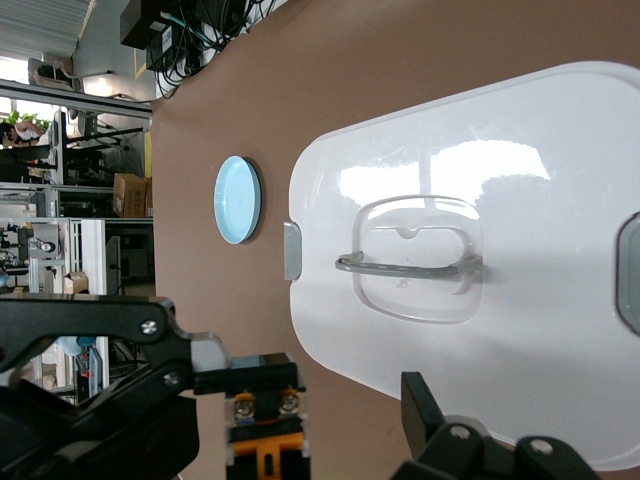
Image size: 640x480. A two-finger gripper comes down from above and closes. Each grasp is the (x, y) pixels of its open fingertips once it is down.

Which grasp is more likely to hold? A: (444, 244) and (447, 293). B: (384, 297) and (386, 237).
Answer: B

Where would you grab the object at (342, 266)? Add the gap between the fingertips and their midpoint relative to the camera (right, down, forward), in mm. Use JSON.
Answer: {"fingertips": [[398, 251], [399, 288]], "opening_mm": 30, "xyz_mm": [60, 22, 305]}

